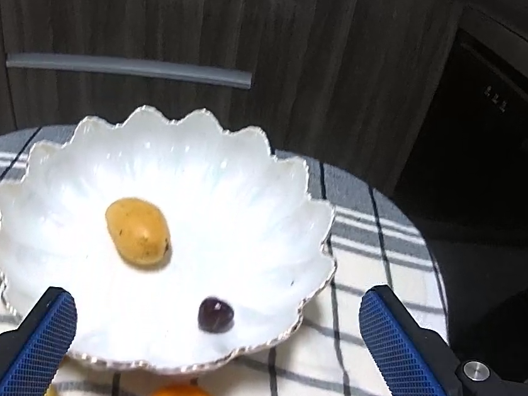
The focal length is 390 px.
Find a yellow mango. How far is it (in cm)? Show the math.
Location: (138, 231)
Edge pixels: (112, 242), (167, 224)
Size in pixels = sqrt((167 - 112)^2 + (242 - 224)^2) = 58 px
Physical size: about 4.9 cm
Distance = focal length * physical size / size in pixels = 390 * 4.9 / 58 = 32.9 cm
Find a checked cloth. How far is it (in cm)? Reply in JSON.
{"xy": [337, 376], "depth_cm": 26.7}
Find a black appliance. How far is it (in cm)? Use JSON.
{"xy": [527, 220], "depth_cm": 42.5}
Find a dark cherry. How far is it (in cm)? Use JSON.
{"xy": [214, 312], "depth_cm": 27.5}
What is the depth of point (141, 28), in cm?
77.7
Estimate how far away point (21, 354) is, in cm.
7.7
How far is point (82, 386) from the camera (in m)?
0.243
